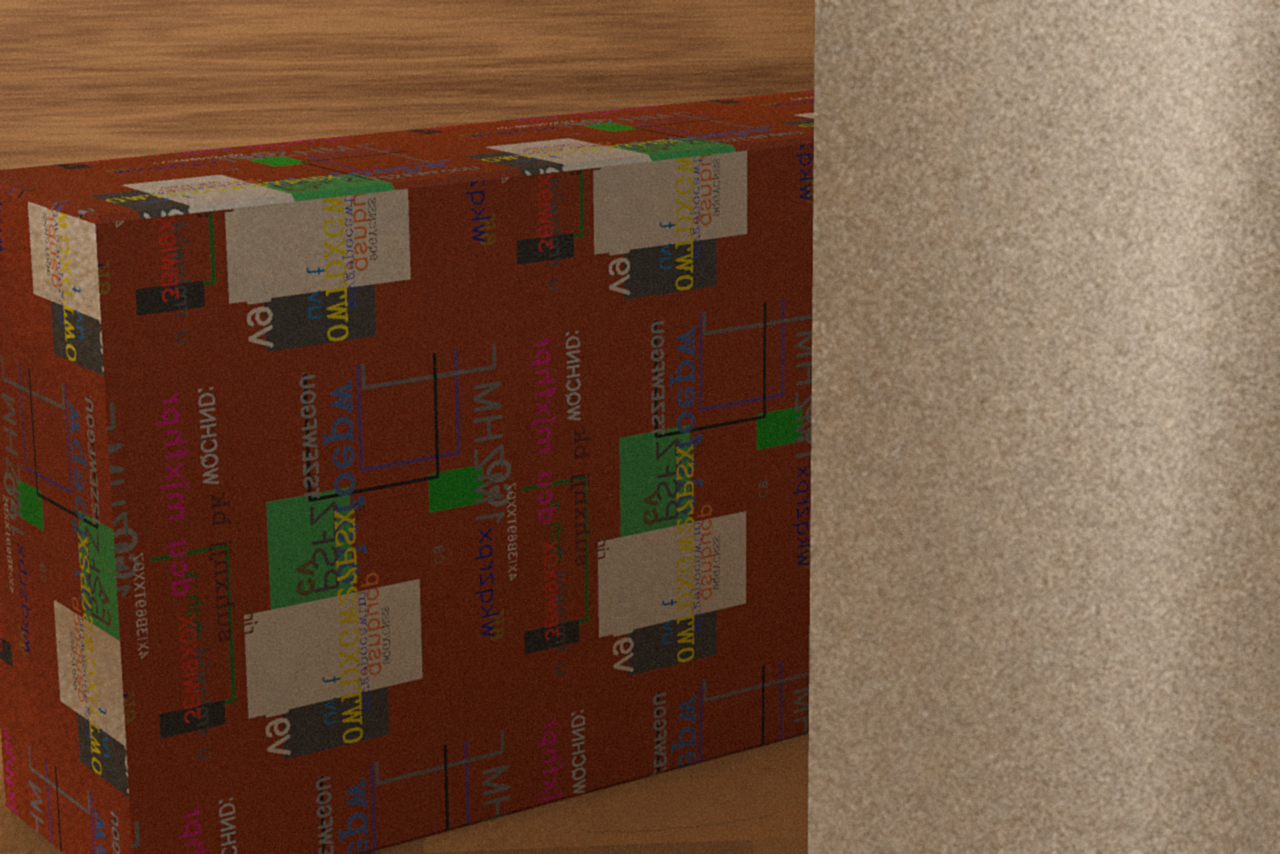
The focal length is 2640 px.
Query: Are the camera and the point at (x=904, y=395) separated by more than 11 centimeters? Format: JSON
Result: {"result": true}
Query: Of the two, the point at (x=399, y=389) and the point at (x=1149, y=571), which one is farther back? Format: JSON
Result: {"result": "point at (x=399, y=389)"}
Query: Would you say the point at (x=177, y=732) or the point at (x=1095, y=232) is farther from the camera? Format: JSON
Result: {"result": "point at (x=177, y=732)"}
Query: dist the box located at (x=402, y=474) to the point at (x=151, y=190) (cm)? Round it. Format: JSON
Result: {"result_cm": 5}
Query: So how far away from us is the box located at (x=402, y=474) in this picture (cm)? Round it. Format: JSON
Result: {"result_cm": 33}
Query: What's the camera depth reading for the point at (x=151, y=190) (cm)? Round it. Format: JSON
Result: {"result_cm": 32}
